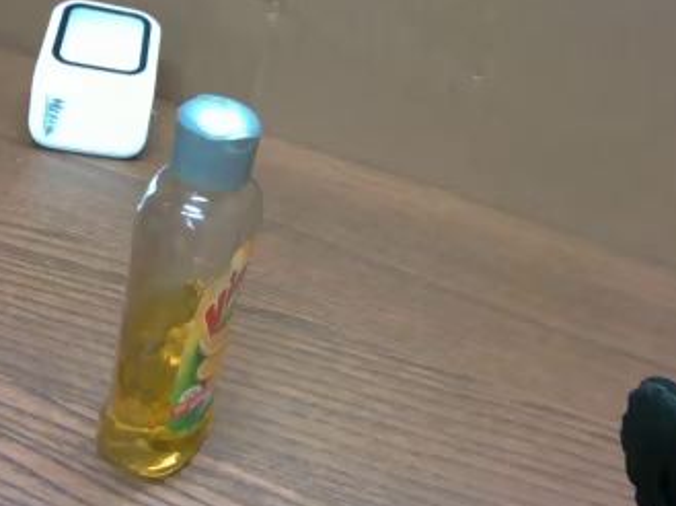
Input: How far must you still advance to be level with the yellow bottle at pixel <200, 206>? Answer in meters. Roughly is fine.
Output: 0.14
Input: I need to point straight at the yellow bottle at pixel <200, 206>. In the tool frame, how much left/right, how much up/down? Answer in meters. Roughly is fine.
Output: 0.04 left, 0.04 down
